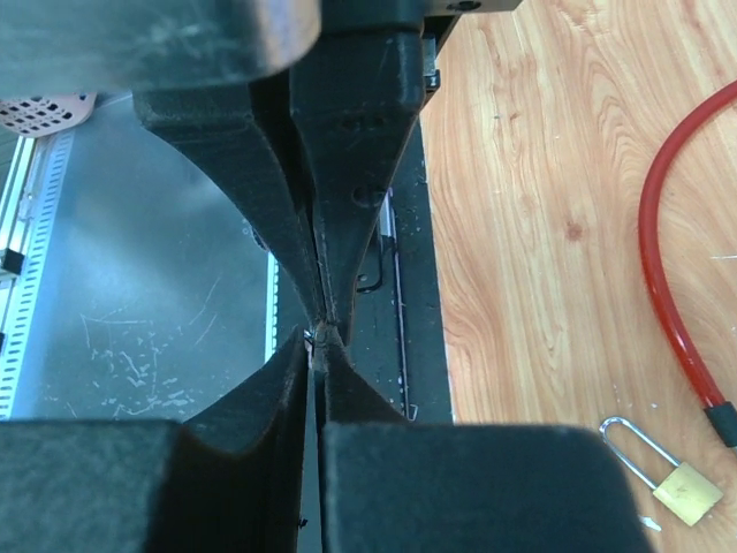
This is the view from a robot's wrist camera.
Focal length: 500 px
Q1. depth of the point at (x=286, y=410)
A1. around 0.084 meters

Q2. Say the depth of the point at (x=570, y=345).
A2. around 0.387 meters

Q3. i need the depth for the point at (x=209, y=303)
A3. around 0.506 meters

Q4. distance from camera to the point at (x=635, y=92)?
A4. around 0.445 meters

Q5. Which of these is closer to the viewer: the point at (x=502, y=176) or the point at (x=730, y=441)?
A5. the point at (x=730, y=441)

